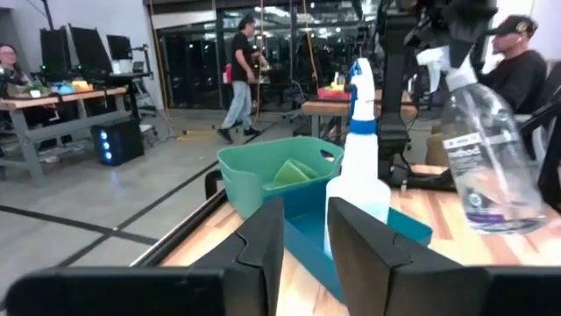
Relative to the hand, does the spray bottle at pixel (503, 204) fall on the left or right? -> right
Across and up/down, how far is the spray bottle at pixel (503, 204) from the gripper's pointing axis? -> 10.4 inches right, then 4.5 inches down
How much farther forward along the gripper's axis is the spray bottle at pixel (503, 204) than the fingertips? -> ~8.4 inches
